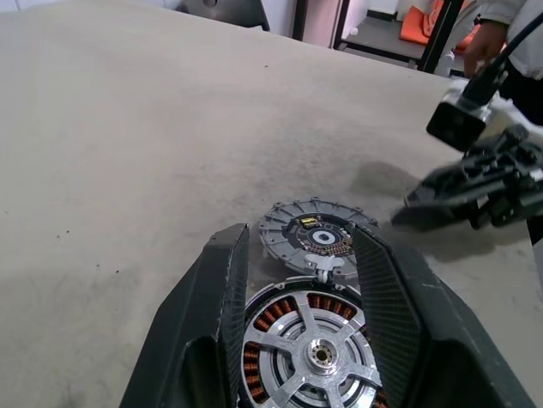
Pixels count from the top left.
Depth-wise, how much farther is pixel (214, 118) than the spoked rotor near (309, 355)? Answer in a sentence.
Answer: Along the optical axis, pixel (214, 118) is offset behind the spoked rotor near (309, 355) by 198mm.
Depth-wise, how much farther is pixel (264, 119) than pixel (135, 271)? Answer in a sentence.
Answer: Along the optical axis, pixel (264, 119) is offset behind pixel (135, 271) by 165mm.
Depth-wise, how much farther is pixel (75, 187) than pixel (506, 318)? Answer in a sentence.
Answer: Along the optical axis, pixel (75, 187) is offset behind pixel (506, 318) by 47mm.
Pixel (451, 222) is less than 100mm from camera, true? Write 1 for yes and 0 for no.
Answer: 0
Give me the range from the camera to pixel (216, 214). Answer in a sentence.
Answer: The estimated depth of pixel (216, 214) from the camera is 257mm.
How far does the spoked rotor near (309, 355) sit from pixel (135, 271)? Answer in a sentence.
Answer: The Euclidean distance from pixel (135, 271) to the spoked rotor near (309, 355) measures 118mm.
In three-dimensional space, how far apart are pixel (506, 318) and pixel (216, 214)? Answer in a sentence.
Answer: In the real scene, pixel (506, 318) and pixel (216, 214) are separated by 209mm, point to point.
